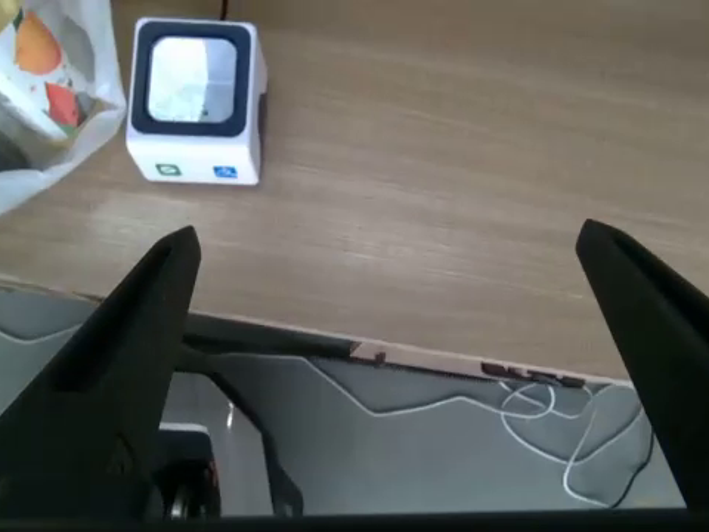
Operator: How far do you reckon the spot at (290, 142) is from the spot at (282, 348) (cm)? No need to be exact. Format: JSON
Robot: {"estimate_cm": 76}
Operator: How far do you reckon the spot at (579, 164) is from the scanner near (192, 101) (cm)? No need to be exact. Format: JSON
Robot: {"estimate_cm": 34}
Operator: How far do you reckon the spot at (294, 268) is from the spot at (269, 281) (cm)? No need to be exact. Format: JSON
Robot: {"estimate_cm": 2}
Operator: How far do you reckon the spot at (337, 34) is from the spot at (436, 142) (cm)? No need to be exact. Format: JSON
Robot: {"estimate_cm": 14}
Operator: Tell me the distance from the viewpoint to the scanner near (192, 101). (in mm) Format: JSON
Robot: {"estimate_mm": 363}
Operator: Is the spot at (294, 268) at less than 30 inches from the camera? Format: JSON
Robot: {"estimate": true}
